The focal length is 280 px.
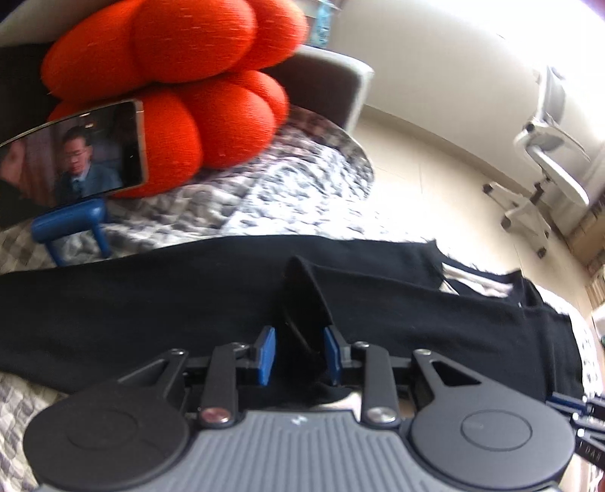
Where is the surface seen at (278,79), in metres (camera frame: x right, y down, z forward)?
(-0.034, -0.326, 0.414)

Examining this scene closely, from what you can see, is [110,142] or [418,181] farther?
[418,181]

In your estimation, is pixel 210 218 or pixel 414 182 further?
pixel 414 182

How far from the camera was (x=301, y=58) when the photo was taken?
0.383 m

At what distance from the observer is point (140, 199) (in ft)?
0.850

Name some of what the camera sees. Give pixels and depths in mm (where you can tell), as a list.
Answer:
- blue stand (70,221): 173 mm
- white office chair (545,167)

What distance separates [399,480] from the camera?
0.039m

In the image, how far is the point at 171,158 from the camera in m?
0.239

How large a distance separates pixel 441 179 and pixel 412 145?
37.5cm

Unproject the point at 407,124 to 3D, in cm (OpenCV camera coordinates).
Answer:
(75.6, -98.5, 167.5)

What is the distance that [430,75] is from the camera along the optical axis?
54.42 inches

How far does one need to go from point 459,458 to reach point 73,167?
0.915 feet

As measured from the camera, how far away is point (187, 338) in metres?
0.175

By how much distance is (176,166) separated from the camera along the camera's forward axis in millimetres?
246

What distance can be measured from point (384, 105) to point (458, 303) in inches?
73.52

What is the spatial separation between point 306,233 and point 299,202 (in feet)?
0.240

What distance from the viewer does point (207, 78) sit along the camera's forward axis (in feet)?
0.902

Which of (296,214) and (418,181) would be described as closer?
(296,214)
